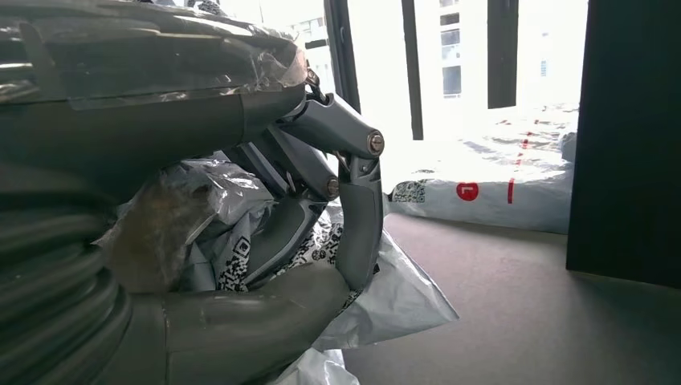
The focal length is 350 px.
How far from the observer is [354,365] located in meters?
0.174

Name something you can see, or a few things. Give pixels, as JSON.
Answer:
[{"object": "crumpled parcel", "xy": [394, 301]}]
